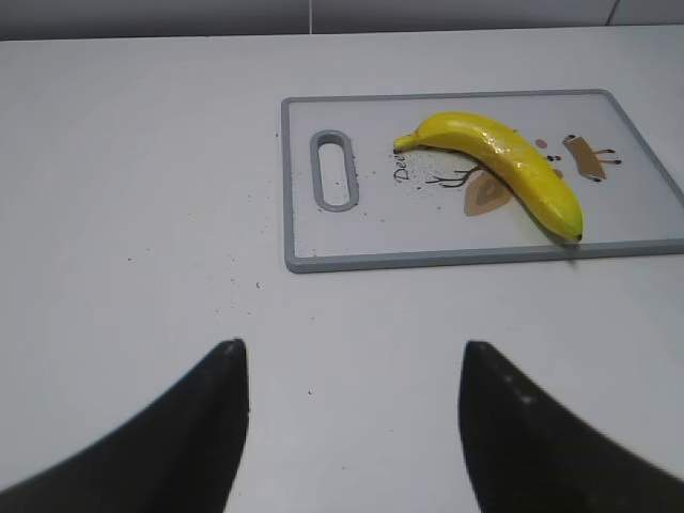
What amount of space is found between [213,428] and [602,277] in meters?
0.398

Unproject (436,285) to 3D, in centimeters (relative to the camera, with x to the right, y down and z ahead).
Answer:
(7.4, 3.7, 41.1)

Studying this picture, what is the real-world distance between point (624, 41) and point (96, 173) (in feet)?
2.068

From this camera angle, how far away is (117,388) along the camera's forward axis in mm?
349

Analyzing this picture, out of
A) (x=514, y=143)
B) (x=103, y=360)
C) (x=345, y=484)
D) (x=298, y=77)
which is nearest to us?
(x=345, y=484)

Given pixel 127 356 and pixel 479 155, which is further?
pixel 479 155

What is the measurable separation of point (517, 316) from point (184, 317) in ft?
0.810

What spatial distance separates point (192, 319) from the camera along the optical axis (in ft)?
1.259

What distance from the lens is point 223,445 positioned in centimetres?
10.4

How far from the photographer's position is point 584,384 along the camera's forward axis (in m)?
0.363

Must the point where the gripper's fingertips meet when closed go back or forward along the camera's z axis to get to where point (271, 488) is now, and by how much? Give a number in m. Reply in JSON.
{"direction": "forward", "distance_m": 0.193}

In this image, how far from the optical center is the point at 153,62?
59.0 cm

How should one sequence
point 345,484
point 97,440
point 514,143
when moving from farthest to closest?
point 514,143 > point 345,484 > point 97,440

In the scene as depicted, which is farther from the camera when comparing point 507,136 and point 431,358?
point 507,136

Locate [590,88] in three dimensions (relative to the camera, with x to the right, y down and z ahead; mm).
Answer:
(276, -168, 590)

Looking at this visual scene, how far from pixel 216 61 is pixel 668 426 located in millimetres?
542

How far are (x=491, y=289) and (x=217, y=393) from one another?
1.108 feet

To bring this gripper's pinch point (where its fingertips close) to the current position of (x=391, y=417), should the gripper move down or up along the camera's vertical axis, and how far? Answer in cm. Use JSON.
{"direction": "down", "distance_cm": 8.4}

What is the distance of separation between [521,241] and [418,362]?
0.480 ft

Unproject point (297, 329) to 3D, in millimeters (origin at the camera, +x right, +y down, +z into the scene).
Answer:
(-32, 66, 381)

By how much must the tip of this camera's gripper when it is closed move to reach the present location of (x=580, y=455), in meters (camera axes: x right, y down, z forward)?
(0.033, 0.001, -0.041)

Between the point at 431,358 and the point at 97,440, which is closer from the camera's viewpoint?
the point at 97,440

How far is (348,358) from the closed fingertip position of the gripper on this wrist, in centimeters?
25.3

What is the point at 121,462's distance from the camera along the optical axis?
2.92 inches

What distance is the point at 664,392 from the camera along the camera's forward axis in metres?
0.361

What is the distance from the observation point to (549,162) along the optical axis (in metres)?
0.504

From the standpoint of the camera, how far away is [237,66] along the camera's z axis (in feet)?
1.941
